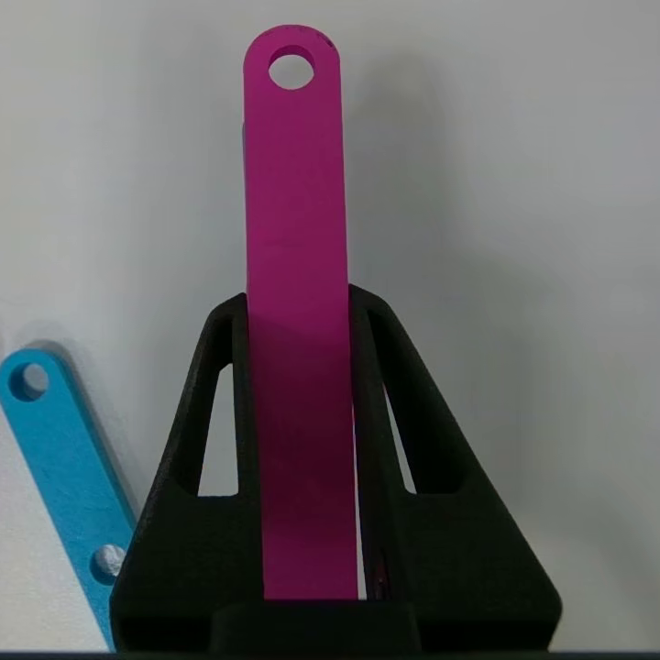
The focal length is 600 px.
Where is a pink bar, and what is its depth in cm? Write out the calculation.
Location: (296, 184)
Edge pixels: (248, 314), (349, 310)
Apparent size = sqrt((349 - 248)^2 + (314 - 310)^2) = 101 px
Real size ≈ 2.0 cm
Distance from the camera = focal length * real size / apparent size = 600 * 2.0 / 101 = 11.9 cm
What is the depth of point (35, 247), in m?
0.162
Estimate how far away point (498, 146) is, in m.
0.161
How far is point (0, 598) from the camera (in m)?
0.156
